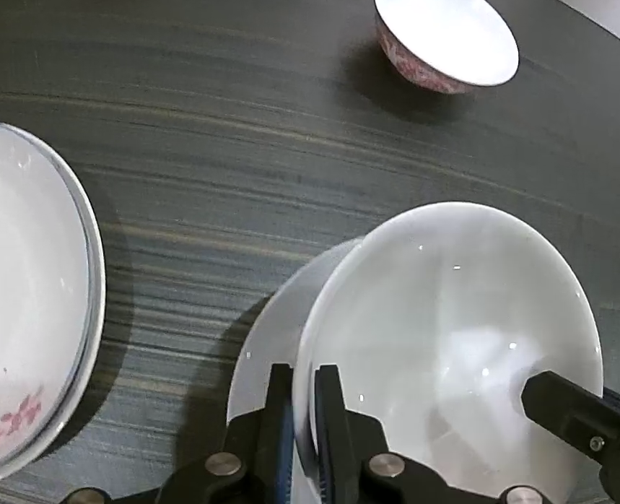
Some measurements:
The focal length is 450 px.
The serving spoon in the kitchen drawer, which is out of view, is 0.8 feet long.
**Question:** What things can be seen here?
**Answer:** Bowls, plates, a black gripper and a dark tabletop.

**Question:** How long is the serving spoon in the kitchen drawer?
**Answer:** 0.8 feet

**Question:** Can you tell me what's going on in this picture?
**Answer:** A black robotic gripper is holding the rim of a white bowl above a dark, streaked tabletop, with other dishes nearby.

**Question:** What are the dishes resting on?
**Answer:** A dark, streaked tabletop.

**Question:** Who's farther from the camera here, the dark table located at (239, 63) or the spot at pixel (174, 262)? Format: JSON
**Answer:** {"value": "dark table located at (239, 63)"}

